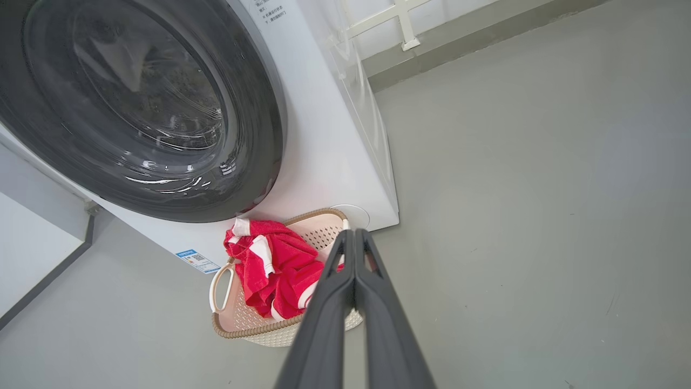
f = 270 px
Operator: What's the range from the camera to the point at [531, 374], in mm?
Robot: 337 mm.
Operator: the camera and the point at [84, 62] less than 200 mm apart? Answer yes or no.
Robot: No.
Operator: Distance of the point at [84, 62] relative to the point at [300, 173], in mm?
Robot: 370 mm.
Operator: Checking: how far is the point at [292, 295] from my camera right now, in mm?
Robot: 477 mm.
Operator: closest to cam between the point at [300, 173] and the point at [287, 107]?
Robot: The point at [287, 107].
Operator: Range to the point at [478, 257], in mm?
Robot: 475 mm.
